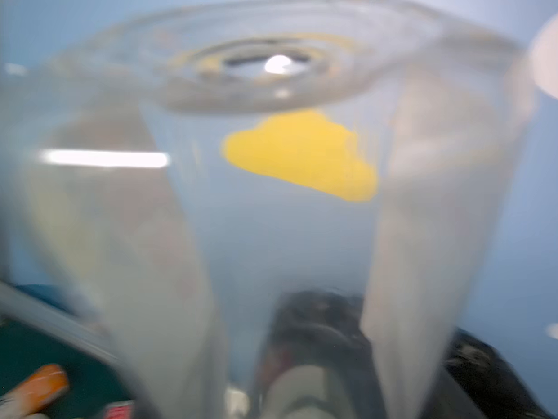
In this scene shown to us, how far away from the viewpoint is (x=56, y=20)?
51.6 cm

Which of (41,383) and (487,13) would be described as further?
(41,383)

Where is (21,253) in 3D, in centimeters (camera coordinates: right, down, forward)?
(-55.9, 8.7, 71.1)

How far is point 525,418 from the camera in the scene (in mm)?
321

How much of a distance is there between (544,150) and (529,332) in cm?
24.4

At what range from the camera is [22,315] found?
0.715 meters

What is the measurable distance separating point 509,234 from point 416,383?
430 mm

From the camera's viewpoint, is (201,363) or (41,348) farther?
(41,348)

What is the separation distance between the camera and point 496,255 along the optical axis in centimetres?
40.9

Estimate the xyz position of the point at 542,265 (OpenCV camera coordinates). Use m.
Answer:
(0.357, 0.070, 0.392)

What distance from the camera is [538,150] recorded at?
355 mm

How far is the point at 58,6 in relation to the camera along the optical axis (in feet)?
1.663

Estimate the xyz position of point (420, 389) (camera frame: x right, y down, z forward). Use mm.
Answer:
(38, 44, 82)

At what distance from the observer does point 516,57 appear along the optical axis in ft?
1.099

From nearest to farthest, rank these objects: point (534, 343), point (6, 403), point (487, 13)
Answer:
point (487, 13), point (534, 343), point (6, 403)

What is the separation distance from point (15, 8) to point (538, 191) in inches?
34.07

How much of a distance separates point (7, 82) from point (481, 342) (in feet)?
2.933

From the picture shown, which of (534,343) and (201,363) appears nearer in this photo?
(201,363)

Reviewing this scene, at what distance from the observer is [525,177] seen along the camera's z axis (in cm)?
36.8

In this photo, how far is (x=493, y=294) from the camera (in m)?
0.424

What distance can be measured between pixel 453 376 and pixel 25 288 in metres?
0.910

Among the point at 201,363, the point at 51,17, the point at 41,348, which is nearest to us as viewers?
the point at 201,363

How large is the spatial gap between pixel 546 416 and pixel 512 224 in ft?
0.659
